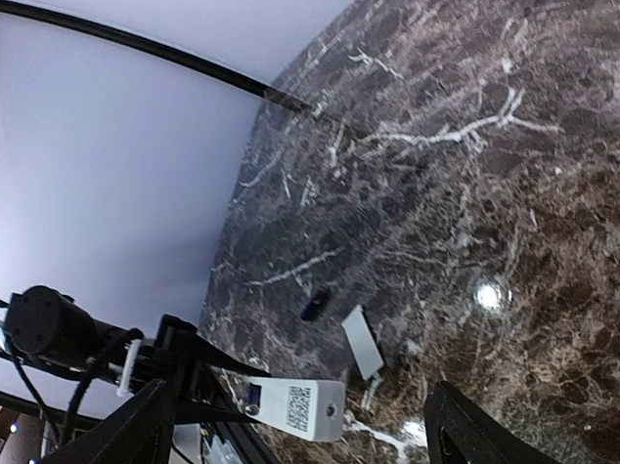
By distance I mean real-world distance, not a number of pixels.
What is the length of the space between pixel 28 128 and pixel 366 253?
34.15 inches

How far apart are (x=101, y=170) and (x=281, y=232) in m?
0.547

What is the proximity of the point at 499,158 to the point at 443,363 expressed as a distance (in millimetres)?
138

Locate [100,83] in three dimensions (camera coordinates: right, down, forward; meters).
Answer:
(-0.551, -0.395, 0.706)

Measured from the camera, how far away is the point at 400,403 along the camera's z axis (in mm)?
206

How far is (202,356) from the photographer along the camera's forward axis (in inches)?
10.47

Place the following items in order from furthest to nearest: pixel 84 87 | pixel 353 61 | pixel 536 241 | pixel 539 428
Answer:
pixel 84 87
pixel 353 61
pixel 536 241
pixel 539 428

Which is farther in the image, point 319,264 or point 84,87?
point 84,87

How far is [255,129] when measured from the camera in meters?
0.808

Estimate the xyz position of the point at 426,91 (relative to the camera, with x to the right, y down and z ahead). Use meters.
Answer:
(0.108, -0.129, 0.279)

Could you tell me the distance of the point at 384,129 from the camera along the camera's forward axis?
0.323 metres

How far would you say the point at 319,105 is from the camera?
49.3cm

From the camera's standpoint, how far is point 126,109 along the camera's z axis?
29.18 inches

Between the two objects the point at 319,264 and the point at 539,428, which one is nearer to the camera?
the point at 539,428

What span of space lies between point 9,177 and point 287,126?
2.288 feet

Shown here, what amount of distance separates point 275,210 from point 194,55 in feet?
2.002

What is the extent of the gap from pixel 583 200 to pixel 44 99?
3.342 ft

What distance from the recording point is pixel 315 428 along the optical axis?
15.5 centimetres

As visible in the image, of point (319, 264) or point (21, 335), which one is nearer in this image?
point (21, 335)

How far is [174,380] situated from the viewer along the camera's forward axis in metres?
0.236

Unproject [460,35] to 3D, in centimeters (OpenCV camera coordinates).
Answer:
(13.9, -18.0, 25.1)

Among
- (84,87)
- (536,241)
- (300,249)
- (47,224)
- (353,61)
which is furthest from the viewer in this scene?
(84,87)

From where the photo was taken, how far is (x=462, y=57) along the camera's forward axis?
245 millimetres
